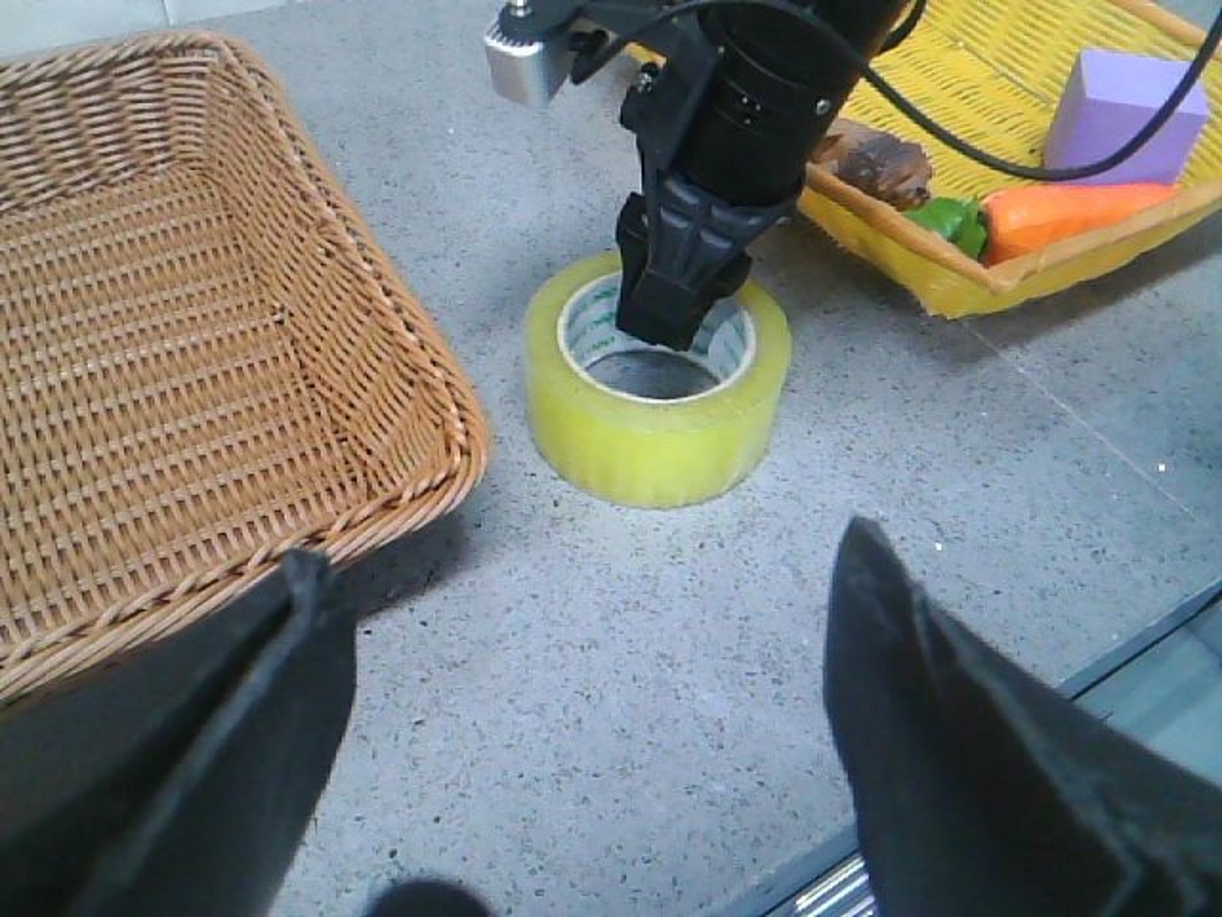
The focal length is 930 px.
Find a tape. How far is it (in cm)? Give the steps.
Location: (631, 447)
Opposite edges: (528, 359), (774, 411)
Size in pixels = √((774 − 528)² + (411 − 359)²) = 251 px
Real size ≈ 10.1 cm
Distance = focal length × real size / size in pixels = 930 × 10.1 / 251 = 37.4 cm
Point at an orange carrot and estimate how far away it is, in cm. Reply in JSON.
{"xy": [1033, 214], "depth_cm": 44.9}
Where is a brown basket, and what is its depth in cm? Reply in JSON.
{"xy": [231, 392], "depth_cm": 39.6}
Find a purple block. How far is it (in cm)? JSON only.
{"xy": [1114, 94], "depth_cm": 48.2}
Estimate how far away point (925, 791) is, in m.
0.087
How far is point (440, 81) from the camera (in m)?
0.609
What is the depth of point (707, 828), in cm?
30.1
